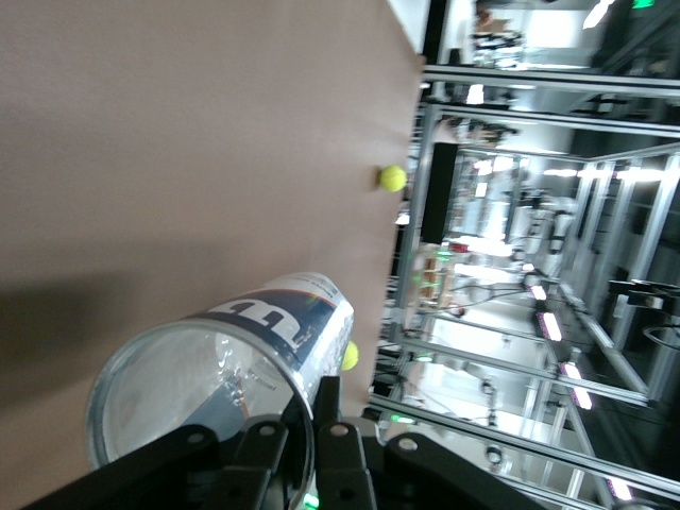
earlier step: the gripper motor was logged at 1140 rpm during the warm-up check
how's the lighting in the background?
it's a mix of dark areas and bright, blown-out lights.
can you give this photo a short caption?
a gripper reaches a clear container with a blue label on a brown surface, with yellow balls nearby.
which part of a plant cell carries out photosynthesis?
the chloroplast
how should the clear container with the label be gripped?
gently, so it doesn't get crushed
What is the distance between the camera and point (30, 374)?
As far as I can tell, point (30, 374) is 0.26 m from the camera.
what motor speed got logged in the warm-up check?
1140 rpm
